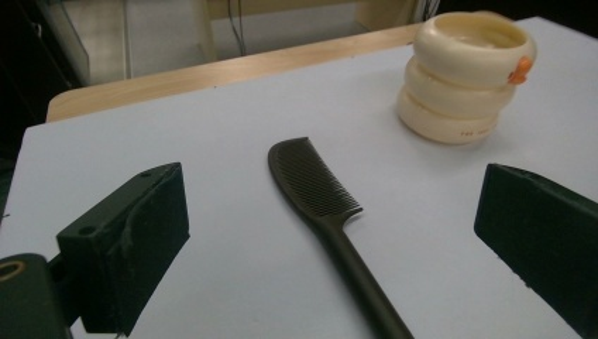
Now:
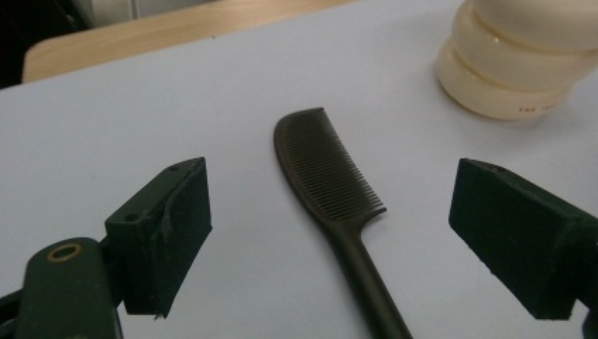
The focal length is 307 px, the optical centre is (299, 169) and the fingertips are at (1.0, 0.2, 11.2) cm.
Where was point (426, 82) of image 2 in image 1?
[390, 118]
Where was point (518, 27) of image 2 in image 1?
[448, 71]
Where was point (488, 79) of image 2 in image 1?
[435, 112]
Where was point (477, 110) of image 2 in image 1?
[430, 137]
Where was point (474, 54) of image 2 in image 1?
[421, 93]
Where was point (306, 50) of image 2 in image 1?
[292, 95]
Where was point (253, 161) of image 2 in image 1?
[250, 177]
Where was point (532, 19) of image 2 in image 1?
[456, 65]
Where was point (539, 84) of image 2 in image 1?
[471, 112]
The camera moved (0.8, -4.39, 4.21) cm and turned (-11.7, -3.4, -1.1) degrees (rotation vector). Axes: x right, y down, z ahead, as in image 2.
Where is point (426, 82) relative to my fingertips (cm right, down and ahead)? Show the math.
In image 1: (390, 118)
Lens distortion: small
Corrected for the turn = (390, 118) rotated by (11.7, 3.4, 1.1) degrees = (418, 51)
Parallax in y = 51 - 82 = -31 px
Pixels from centre = 51 - 169 = -118 px
Depth = (focal length * move down - pixels from centre * move ahead) / parallax = (307 * (-4.39) - (-118) * 4.21) / (-31) = (-1347.73 - (-496.78)) / (-31) = -850.95 / (-31) = 27.5 cm
Right of the camera ≈ 11.5 cm
Down from the camera ≈ -7.9 cm
From the fingertips = (right, down, depth) - fingertips = (11.5, -7.9, 27.5) - (1.0, 0.2, 11.2) = (10.5, -8.1, 16.3) cm
Is that point where the fingertips would close? no
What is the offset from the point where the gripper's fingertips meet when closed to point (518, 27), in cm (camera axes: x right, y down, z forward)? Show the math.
In image 1: (448, 71)
Lens distortion: small
Corrected for the turn = (448, 71) rotated by (11.7, 3.4, 1.1) degrees = (490, -5)
Parallax in y = -5 - 27 = -32 px
Pixels from centre = -5 - 169 = -174 px
Depth = (focal length * move down - pixels from centre * move ahead) / parallax = (307 * (-4.39) - (-174) * 4.21) / (-32) = (-1347.73 - (-732.54)) / (-32) = -615.19 / (-32) = 19.2 cm
Right of the camera ≈ 13.8 cm
Down from the camera ≈ -9.0 cm
From the fingertips = (right, down, depth) - fingertips = (13.8, -9.0, 19.2) - (1.0, 0.2, 11.2) = (12.8, -9.2, 8.0) cm
Is that point where the fingertips would close? no
